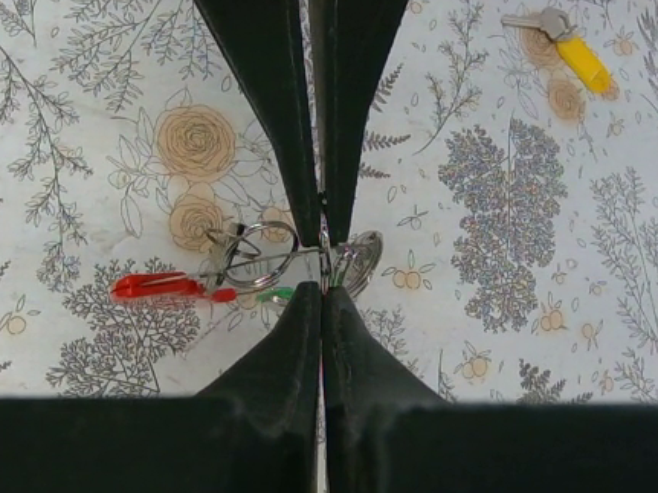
Question: Give the 3D distance separating the point at 121,486 and the point at 545,90. Roughly is fine. Write numbers in words.
Answer: Thirty-nine centimetres

Question: the point at 380,96 further from lens than the point at 48,321
Answer: Yep

Question: Which is closer to where the photo was taken from, the point at 121,486 or the point at 295,133?
Answer: The point at 121,486

Question: What's the distance from my viewpoint to the point at 545,90? Roughly is fine. Write numbers in words.
Answer: Thirty-seven centimetres

Question: Tell me the distance from the viewpoint to the point at 570,254. Roughly is fine. Write numbers in words.
Answer: Thirty-six centimetres

